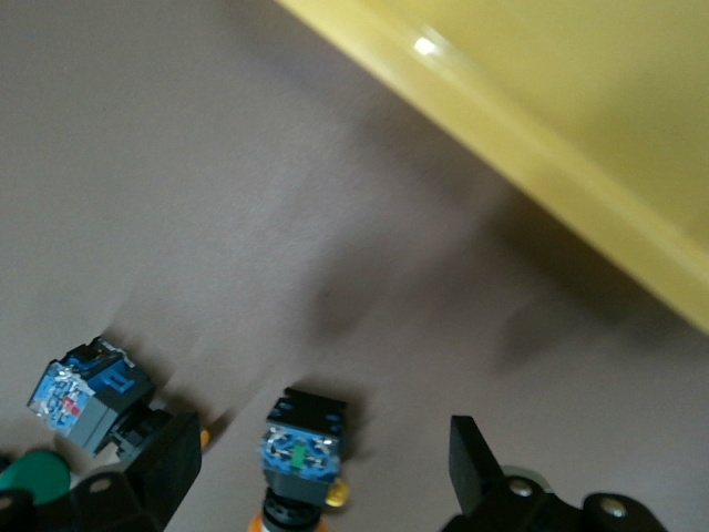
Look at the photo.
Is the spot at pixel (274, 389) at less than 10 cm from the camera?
No
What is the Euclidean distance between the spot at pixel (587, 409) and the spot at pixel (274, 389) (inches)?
5.8 in
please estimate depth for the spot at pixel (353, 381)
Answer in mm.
206 mm
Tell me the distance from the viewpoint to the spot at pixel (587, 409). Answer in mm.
189 mm
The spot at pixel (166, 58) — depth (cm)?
18.0 cm
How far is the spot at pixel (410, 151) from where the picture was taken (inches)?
6.8 in
